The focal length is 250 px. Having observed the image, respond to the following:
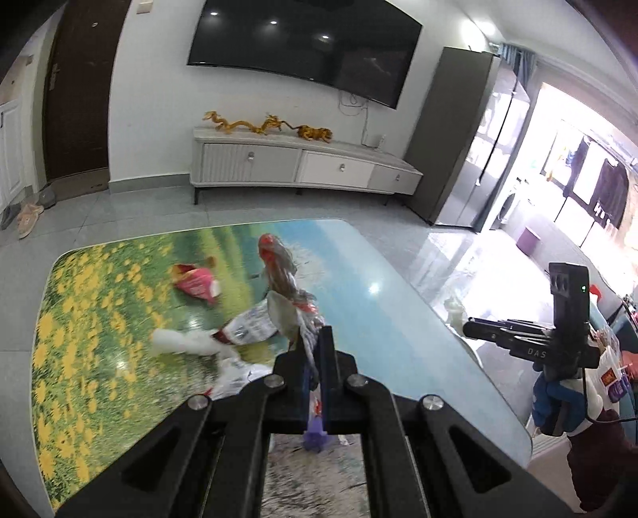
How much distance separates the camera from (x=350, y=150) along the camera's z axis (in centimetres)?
155.2

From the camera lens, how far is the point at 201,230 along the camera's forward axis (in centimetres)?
36.8

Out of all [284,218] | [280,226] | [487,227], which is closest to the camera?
[280,226]

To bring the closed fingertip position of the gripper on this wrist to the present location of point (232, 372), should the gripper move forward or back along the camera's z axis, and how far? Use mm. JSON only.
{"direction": "forward", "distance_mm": 60}

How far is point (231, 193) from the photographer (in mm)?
1461

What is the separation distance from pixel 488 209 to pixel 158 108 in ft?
10.247

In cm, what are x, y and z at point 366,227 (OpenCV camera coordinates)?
(33.8, -27.5, 159.0)

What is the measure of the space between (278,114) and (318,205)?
0.696 meters

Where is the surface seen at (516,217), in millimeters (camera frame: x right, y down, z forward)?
(3209, -815, 2877)

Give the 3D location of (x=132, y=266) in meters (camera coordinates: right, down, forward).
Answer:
(-0.256, -0.003, 0.272)

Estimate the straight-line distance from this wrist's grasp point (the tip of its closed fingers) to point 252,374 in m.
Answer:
0.095

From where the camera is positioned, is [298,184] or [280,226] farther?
[298,184]

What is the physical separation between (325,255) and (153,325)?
280 mm

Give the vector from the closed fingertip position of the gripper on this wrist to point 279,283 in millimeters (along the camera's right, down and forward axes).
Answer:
(-20, -26, 6)

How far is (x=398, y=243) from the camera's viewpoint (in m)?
1.555

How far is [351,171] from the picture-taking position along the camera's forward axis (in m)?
1.618

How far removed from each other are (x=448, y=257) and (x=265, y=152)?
145.7 cm

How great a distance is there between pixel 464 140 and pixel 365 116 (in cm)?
82.9

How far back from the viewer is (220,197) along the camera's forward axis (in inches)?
55.09

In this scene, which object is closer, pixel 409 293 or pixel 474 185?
pixel 409 293

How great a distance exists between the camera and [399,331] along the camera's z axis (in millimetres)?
317

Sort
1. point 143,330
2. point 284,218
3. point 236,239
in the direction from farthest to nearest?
point 284,218
point 236,239
point 143,330

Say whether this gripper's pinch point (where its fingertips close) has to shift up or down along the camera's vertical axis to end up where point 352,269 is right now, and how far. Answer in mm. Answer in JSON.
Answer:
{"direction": "up", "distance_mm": 33}

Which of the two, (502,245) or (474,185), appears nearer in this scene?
(474,185)

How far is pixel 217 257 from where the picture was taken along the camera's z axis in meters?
0.334

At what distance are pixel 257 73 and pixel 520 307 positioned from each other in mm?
2542

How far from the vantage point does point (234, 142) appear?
1131 millimetres
